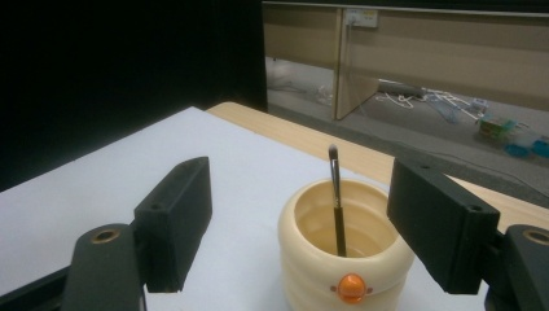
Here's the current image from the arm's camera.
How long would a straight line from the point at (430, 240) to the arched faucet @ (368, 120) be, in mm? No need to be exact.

Can't see any arched faucet.

